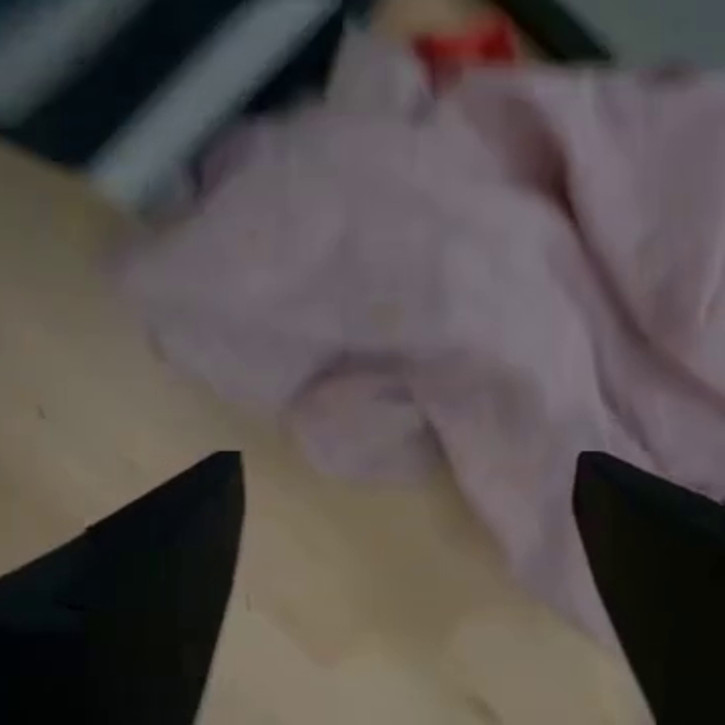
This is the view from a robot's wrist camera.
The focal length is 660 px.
Is the pink cloth near column 500, row 272 leftwards compared to the claw?
a: No b: Yes
a
From the fingertips, how far forward (along the gripper axis) is the pink cloth near column 500, row 272?
a: 9 cm b: 18 cm
b
